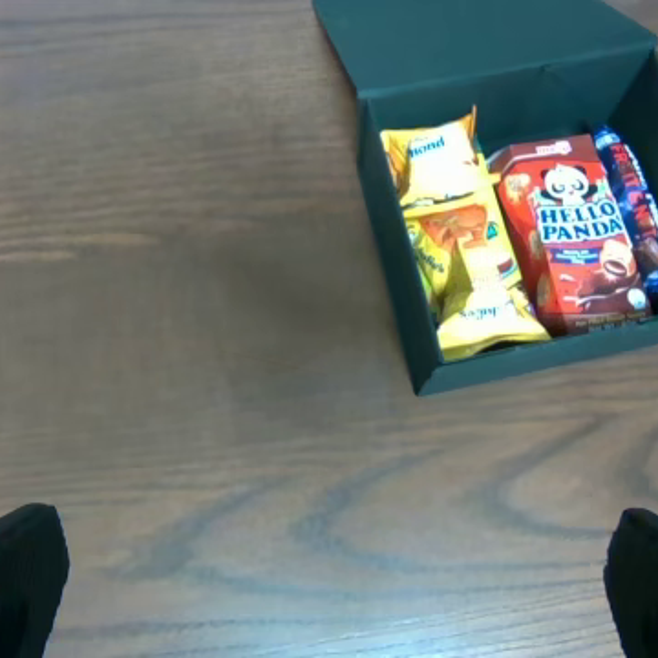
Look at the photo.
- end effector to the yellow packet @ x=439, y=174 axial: 0.309 metres
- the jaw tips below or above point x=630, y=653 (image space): above
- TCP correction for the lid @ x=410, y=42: 0.054 metres right, 0.070 metres up
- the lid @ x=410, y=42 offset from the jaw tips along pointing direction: 0.381 metres
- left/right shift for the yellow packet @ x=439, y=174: 0.068 metres right
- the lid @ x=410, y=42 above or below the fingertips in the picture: above
